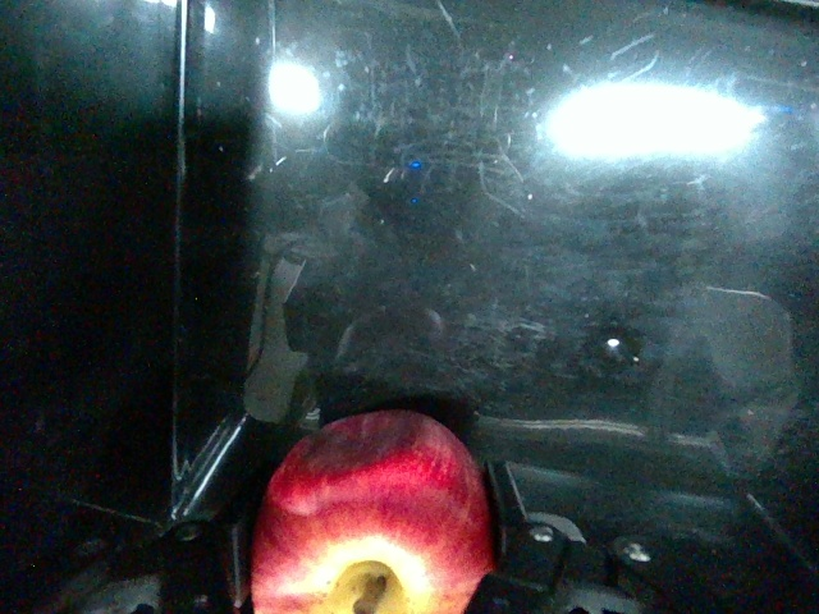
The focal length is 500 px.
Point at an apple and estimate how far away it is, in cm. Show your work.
Location: (374, 525)
Opposite edges: (260, 511), (489, 511)
Span in the image = 489 - 260 = 229 px
Physical span ≈ 5.9 cm
Distance = focal length * physical span / span in the image = 500 * 5.9 / 229 = 12.9 cm
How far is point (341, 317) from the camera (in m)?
0.169
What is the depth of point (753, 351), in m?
0.168
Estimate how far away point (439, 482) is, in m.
0.124
